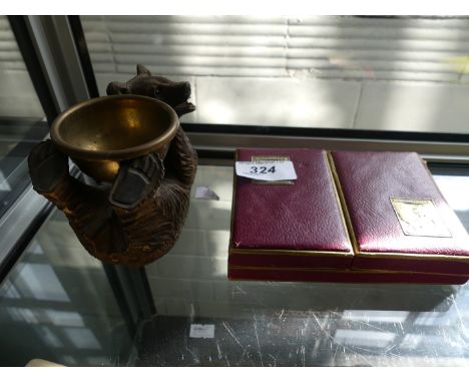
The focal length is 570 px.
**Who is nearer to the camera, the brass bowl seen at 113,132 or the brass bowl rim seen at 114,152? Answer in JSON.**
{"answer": "brass bowl rim"}

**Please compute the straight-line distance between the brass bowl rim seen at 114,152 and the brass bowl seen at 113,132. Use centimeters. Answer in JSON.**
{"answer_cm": 6.5}

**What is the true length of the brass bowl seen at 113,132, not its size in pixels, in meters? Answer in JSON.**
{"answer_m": 0.077}

